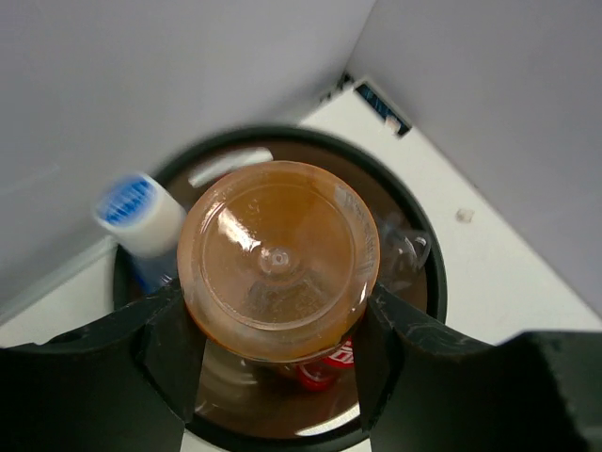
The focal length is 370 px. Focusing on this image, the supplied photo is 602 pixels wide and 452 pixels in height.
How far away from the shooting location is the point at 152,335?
0.084m

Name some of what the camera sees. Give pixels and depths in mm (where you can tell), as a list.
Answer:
- red-labelled bottle (324, 365)
- blue cap (134, 214): 156 mm
- stubby orange bottle (278, 255): 117 mm

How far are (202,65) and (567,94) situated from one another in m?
0.391

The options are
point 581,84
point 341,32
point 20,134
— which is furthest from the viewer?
point 341,32

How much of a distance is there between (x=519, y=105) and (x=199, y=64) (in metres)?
0.378

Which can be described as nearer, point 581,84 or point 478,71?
point 581,84

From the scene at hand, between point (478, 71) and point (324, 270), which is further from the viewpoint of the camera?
point (478, 71)

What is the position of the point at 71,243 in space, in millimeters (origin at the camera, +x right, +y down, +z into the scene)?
(-255, 16, 420)

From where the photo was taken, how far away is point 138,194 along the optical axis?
0.160 m

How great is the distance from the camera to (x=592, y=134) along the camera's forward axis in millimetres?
407

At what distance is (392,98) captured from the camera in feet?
1.912

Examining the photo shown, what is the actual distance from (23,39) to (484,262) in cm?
56.4

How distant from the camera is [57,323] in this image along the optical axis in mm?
394

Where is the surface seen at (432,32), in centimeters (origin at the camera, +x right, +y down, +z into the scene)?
(17.8, -25.4, 47.2)

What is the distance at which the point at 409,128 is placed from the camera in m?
0.582

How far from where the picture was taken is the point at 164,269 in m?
0.174

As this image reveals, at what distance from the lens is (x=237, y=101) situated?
44.4cm

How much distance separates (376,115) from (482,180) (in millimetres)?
188
